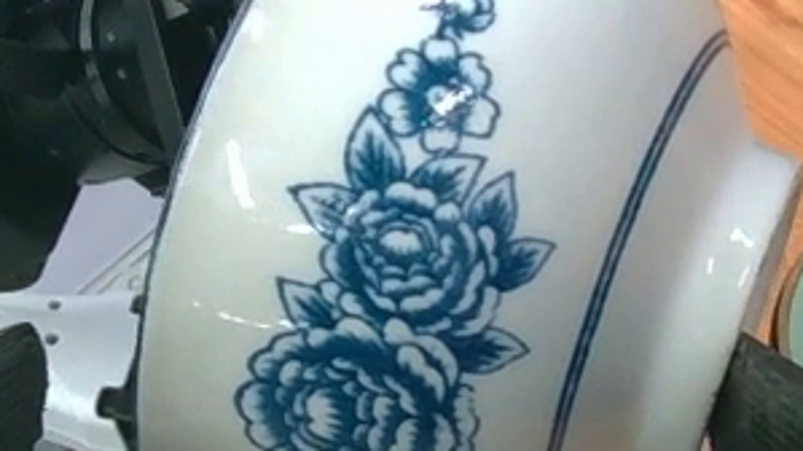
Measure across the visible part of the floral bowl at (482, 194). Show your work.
Real span: about 6.7 cm
Edges: (193, 130), (738, 335)
Span in the image = sqrt((738 - 193)^2 + (335 - 130)^2) = 582 px
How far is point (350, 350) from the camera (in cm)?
12.1
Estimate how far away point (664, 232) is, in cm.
13.1
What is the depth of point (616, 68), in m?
0.13
